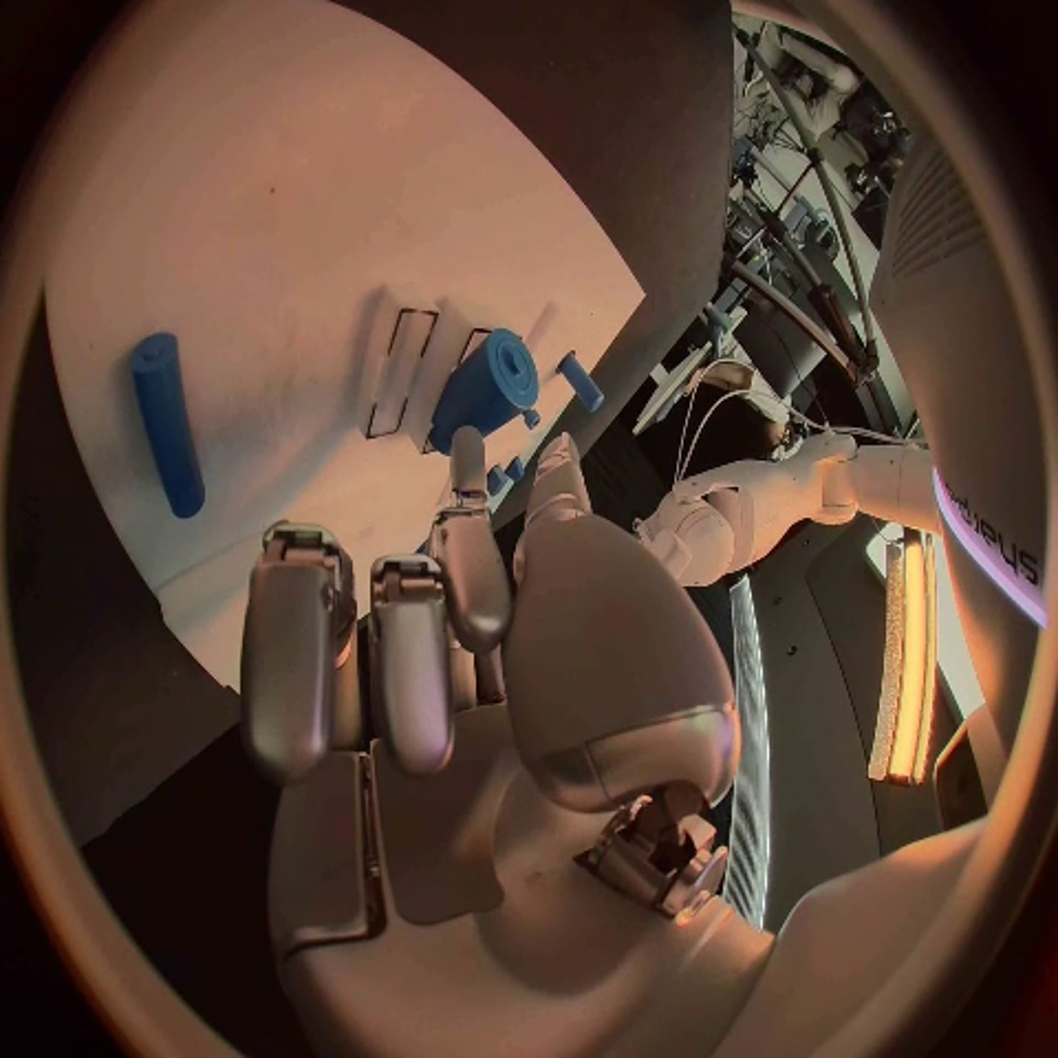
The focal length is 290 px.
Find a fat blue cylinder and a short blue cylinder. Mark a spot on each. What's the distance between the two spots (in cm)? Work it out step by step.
Fat blue cylinder: at (497, 380), depth ≈ 11.4 cm
Short blue cylinder: at (571, 369), depth ≈ 22.5 cm
Gap across the image ≈ 7.6 cm
Depth gap = 22.5 − 11.4 = 11.1 cm
Distance = √(gap across the image² + depth gap²) = √(7.6² + 11.1²) = 13.5 cm
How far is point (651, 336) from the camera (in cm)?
40.1
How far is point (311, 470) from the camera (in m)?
0.123
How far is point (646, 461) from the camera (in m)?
2.339
